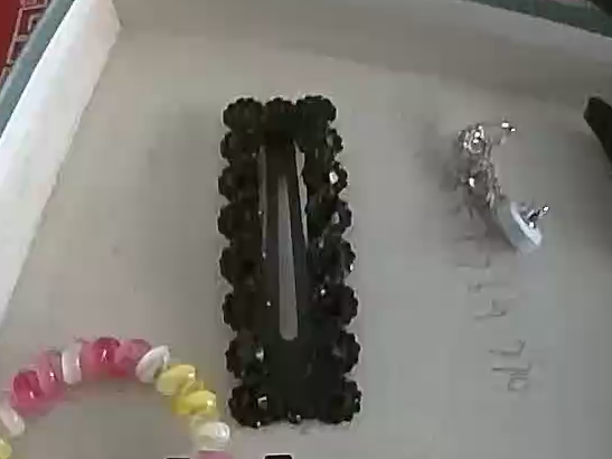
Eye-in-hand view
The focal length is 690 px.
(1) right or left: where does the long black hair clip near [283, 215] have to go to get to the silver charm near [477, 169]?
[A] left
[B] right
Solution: B
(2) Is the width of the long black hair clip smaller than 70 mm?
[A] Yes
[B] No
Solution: A
